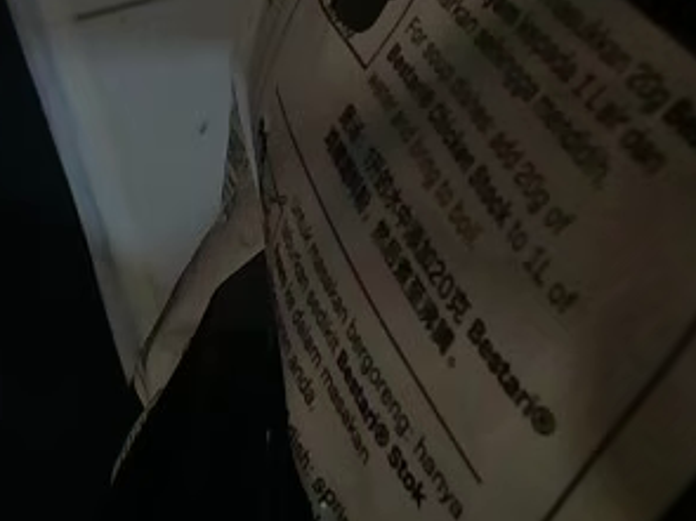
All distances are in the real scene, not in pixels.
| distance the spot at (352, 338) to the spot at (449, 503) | 13 millimeters. |
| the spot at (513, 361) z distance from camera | 67 millimeters. |
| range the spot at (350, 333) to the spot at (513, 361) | 12 millimeters. |
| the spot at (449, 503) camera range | 67 millimeters. |
